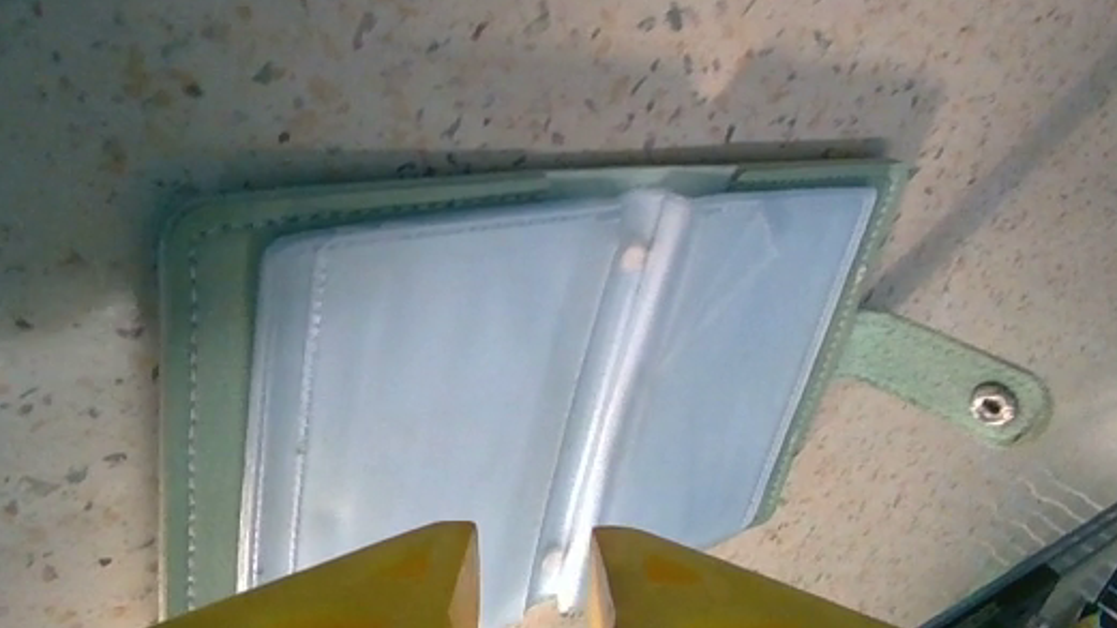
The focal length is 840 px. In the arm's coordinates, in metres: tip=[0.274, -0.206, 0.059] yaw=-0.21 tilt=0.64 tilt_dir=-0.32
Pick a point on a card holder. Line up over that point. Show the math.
Card holder: pixel (416, 371)
Where the gripper would land: (370, 382)
Error right in the image ≈ 0.007 m
Error up in the image ≈ -0.001 m
Image right, in the arm's axes = (cos(yaw), sin(yaw)) = (cos(-0.21), sin(-0.21)) = (0.978, -0.208)
Image up, in the arm's axes = (-sin(yaw), cos(yaw)) = (0.208, 0.978)
Move = error right * image right + error up * image up = 0.007 * (0.978, -0.208) + (-0.001) * (0.208, 0.978) = (0.007, -0.002) m
New position = tip + move = (0.274, -0.206) + (0.007, -0.002) = (0.281, -0.208) m
Distance to move = sqrt(0.007^2 + (-0.002)^2) = 0.007 m
Lined up already (within 0.02 m)? 0.007 < 0.02, so yes
